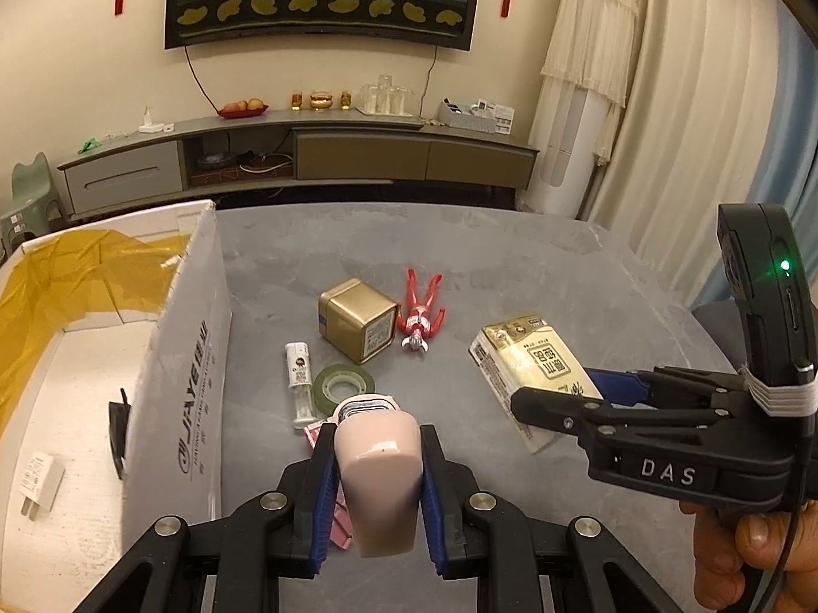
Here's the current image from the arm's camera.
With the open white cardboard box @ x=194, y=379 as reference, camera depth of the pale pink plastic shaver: closer.
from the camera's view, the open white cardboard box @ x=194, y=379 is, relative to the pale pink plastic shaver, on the left.
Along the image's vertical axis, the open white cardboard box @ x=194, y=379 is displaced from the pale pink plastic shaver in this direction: up.
